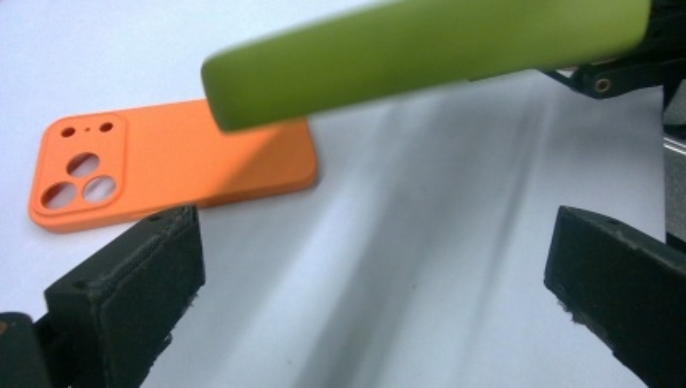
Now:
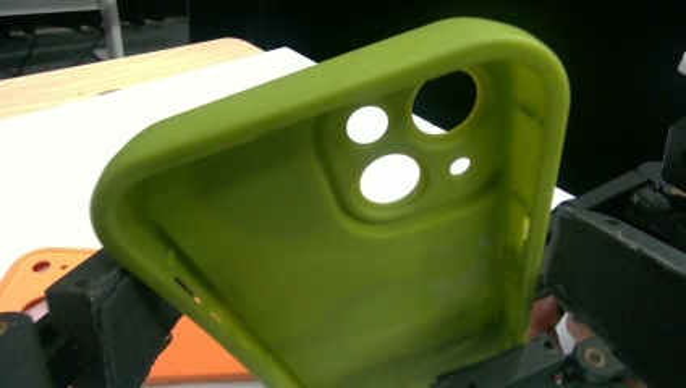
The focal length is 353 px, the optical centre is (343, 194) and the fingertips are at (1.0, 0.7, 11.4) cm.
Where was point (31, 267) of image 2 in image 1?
[60, 133]
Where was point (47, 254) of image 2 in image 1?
[69, 121]
